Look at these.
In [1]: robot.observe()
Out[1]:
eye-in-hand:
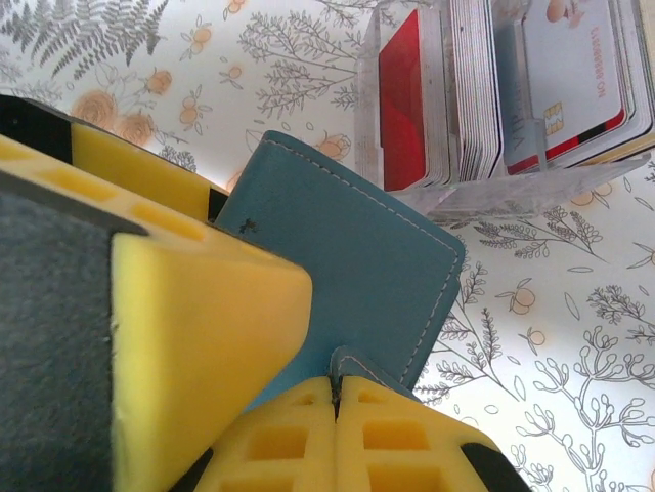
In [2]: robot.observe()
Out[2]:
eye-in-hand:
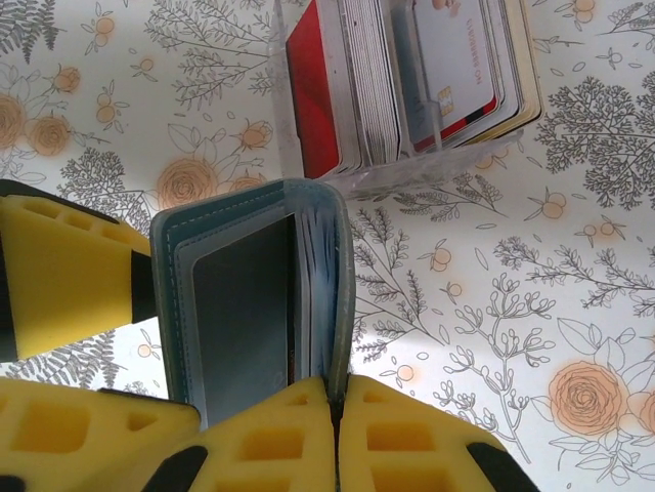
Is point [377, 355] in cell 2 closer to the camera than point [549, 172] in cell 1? no
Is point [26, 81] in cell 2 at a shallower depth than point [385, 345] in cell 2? no
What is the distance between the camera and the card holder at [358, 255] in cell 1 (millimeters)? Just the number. 103
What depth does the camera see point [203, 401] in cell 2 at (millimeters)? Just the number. 115
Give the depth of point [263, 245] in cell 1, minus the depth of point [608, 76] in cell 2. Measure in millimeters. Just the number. -127
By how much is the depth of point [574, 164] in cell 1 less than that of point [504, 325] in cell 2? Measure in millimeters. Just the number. 68
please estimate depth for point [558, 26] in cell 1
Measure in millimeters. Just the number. 159
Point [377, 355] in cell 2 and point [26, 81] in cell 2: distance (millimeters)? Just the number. 297
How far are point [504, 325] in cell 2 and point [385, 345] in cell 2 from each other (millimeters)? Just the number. 67
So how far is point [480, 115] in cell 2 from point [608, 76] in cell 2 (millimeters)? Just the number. 123
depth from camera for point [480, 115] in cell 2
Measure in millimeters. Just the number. 161
